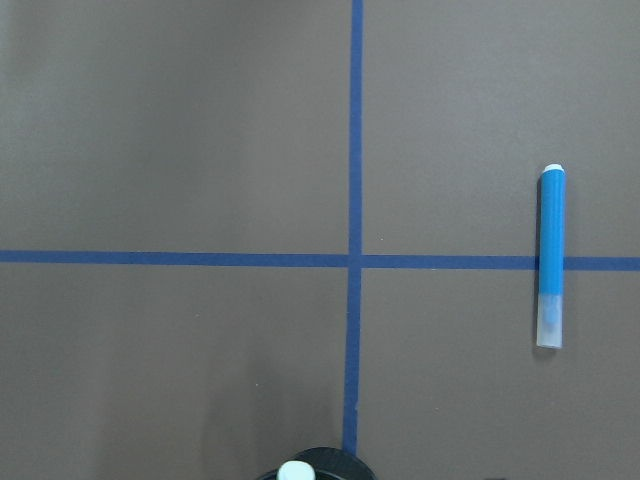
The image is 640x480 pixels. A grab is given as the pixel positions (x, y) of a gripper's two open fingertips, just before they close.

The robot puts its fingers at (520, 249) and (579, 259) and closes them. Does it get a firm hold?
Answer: Yes

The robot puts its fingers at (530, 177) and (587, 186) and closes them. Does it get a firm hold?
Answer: No

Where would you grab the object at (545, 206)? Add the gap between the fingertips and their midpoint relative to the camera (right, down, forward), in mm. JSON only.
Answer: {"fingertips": [[522, 251], [577, 257]], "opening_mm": 37, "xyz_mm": [165, 9, 334]}

